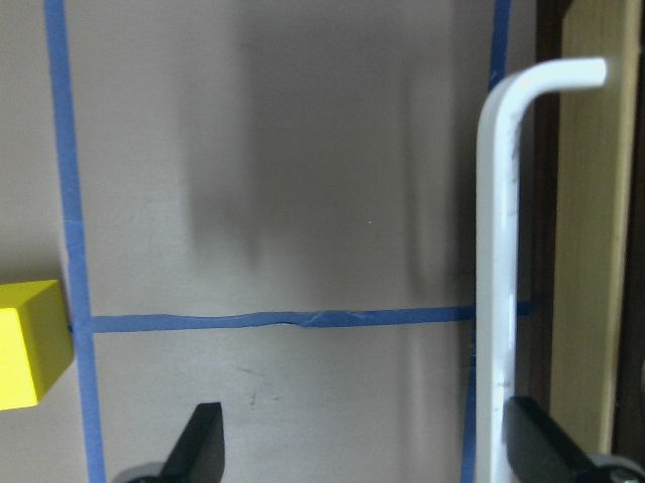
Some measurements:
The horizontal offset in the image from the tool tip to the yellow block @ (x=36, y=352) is 0.15 m left.
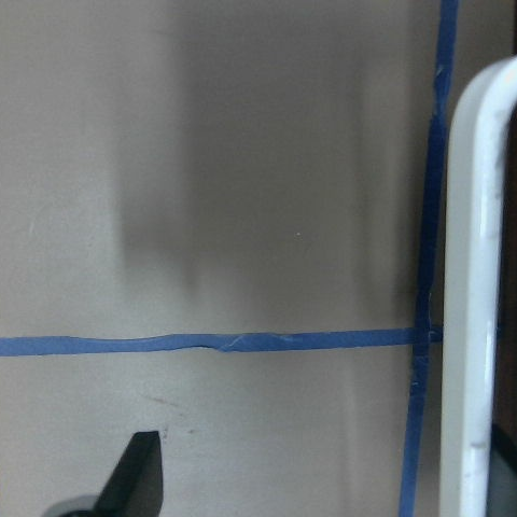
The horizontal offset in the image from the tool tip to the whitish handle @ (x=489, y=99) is 0.05 m right.
